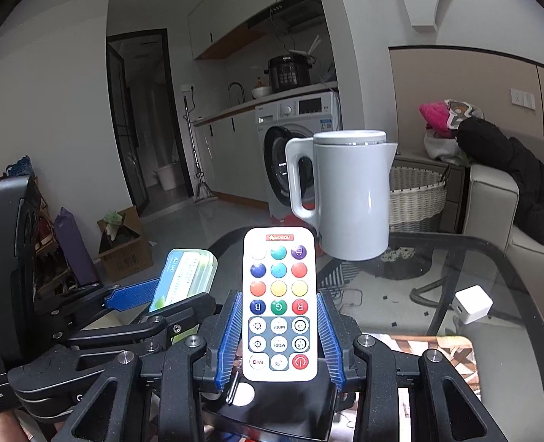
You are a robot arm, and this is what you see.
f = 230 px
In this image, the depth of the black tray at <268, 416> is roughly 16.8cm.
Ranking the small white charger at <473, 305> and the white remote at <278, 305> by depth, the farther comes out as the small white charger.
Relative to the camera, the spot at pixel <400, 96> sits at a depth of 119.5cm.
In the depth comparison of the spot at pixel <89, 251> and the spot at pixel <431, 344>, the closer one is the spot at pixel <431, 344>.
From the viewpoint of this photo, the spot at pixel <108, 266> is 119.4cm away.
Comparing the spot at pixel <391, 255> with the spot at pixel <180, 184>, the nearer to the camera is the spot at pixel <391, 255>.
